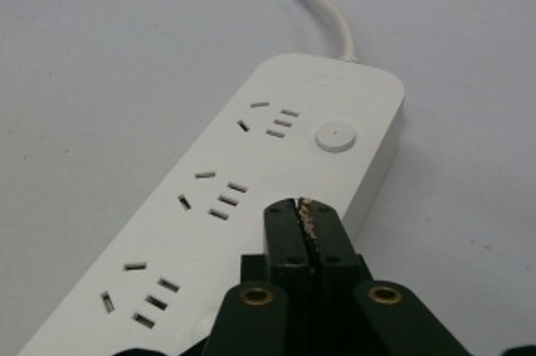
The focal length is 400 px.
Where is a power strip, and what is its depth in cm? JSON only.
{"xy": [298, 140], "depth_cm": 15.2}
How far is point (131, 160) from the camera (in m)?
0.202
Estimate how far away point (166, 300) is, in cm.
11.9
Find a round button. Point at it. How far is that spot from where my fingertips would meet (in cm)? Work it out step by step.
Where the fingertips would meet: at (295, 243), depth: about 11.2 cm
Round button: at (336, 134), depth: about 14.8 cm
Ahead = object depth - fingertip depth = 14.8 - 11.2 = 3.6 cm
Right of the fingertips: about 1.8 cm
Down from the fingertips: about -3.8 cm
Total distance = sqrt(ahead^2 + right^2 + down^2) = sqrt(3.6^2 + 1.8^2 + (-3.8)^2) = 5.5 cm
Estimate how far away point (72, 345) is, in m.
0.114
